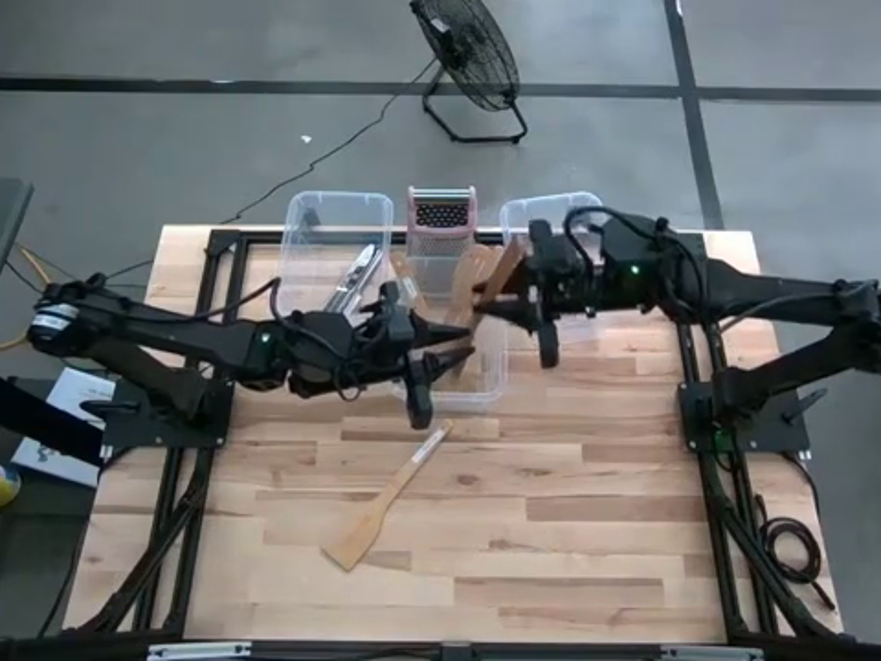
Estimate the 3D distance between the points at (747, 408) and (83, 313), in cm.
90.7
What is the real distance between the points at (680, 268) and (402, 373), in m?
0.340
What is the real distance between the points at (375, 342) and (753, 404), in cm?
60.9
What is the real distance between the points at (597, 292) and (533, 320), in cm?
7.8
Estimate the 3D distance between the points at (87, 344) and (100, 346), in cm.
7.1
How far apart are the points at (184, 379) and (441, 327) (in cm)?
44.7
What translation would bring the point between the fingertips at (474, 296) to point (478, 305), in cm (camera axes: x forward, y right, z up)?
-0.9, 0.4, -1.2
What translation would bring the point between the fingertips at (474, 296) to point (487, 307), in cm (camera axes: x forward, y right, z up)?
-1.2, 1.5, -1.4
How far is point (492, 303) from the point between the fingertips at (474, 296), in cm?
3.1
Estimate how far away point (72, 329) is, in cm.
64.2
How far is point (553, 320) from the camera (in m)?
0.647
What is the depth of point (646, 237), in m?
0.599
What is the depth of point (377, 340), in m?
0.641
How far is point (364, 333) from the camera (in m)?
0.671
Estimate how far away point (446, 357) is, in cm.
69.1
